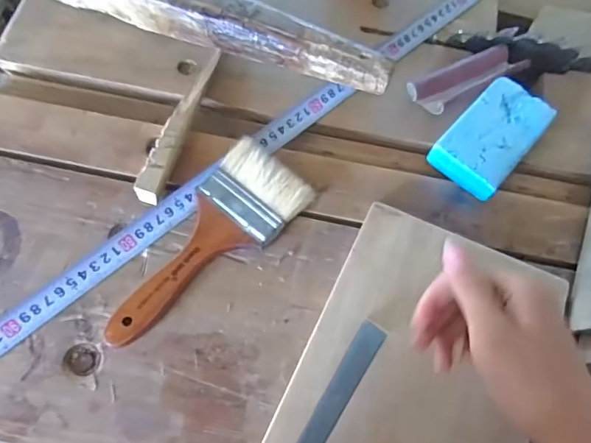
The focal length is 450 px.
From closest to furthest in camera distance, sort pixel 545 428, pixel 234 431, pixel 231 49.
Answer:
pixel 545 428 < pixel 234 431 < pixel 231 49

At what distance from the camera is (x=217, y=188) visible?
36.1cm

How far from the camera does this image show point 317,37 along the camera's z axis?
1.233 ft

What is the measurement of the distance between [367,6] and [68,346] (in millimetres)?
409

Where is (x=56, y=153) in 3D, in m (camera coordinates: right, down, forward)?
(-0.203, -0.058, 0.383)

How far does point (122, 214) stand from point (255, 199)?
0.109 metres

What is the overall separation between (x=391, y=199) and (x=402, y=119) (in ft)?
0.277

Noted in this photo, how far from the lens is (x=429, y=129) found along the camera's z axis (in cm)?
40.8

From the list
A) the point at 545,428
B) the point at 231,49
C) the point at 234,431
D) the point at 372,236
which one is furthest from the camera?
the point at 231,49

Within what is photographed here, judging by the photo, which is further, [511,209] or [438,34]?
[438,34]

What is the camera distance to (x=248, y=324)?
13.29 inches

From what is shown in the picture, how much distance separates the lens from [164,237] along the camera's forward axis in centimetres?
36.0

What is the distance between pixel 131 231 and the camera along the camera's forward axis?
0.356 metres

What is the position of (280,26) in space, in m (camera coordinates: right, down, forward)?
(-0.013, -0.165, 0.379)

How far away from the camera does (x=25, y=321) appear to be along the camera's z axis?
33.0cm

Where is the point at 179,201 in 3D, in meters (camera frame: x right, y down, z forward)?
(-0.094, -0.016, 0.366)

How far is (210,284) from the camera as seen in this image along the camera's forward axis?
1.135 feet

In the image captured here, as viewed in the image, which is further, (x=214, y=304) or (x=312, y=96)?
(x=312, y=96)

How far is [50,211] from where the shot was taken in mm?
363

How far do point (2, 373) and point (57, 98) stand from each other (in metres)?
0.248

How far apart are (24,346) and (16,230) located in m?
0.091
